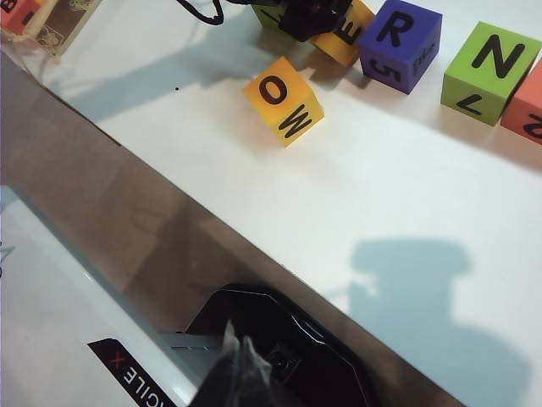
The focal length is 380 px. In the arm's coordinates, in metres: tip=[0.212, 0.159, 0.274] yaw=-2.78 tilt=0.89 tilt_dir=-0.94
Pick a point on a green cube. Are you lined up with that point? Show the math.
Green cube: at (495, 57)
Spot straight below the gripper: (362, 331)
Error right in the picture ≈ 0.116 m
Error up in the picture ≈ 0.203 m
Picture right, in the arm's axes = (cos(yaw), sin(yaw)) = (cos(-2.78), sin(-2.78)) = (-0.935, -0.354)
Picture up, in the arm's axes = (-sin(yaw), cos(yaw)) = (0.354, -0.935)
Move = error right × picture right + error up × picture up = 0.116 × (-0.935, -0.354) + 0.203 × (0.354, -0.935) = (-0.037, -0.231) m
New position = tip + move = (0.212, 0.159) + (-0.037, -0.231) = (0.175, -0.072) m
Distance to move = √((-0.037)² + (-0.231)²) = 0.234 m
Lined up (within 0.02 m)? 0.234 ≥ 0.02, so no
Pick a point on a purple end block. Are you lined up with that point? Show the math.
Purple end block: at (400, 42)
Spot straight below the gripper: (362, 331)
Error right in the picture ≈ 0.049 m
Error up in the picture ≈ 0.231 m
Picture right, in the arm's axes = (cos(yaw), sin(yaw)) = (cos(-2.78), sin(-2.78)) = (-0.935, -0.354)
Picture up, in the arm's axes = (-sin(yaw), cos(yaw)) = (0.354, -0.935)
Move = error right × picture right + error up × picture up = 0.049 × (-0.935, -0.354) + 0.231 × (0.354, -0.935) = (0.036, -0.233) m
New position = tip + move = (0.212, 0.159) + (0.036, -0.233) = (0.248, -0.074) m
Distance to move = √(0.036² + (-0.233)²) = 0.236 m
Lined up (within 0.02 m)? 0.236 ≥ 0.02, so no
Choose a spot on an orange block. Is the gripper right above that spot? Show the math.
Orange block: at (522, 118)
Spot straight below the gripper: (362, 331)
Error right in the picture ≈ 0.134 m
Error up in the picture ≈ 0.162 m
Picture right, in the arm's axes = (cos(yaw), sin(yaw)) = (cos(-2.78), sin(-2.78)) = (-0.935, -0.354)
Picture up, in the arm's axes = (-sin(yaw), cos(yaw)) = (0.354, -0.935)
Move = error right × picture right + error up × picture up = 0.134 × (-0.935, -0.354) + 0.162 × (0.354, -0.935) = (-0.068, -0.199) m
New position = tip + move = (0.212, 0.159) + (-0.068, -0.199) = (0.144, -0.040) m
Distance to move = √((-0.068)² + (-0.199)²) = 0.210 m
Lined up (within 0.02 m)? 0.210 ≥ 0.02, so no
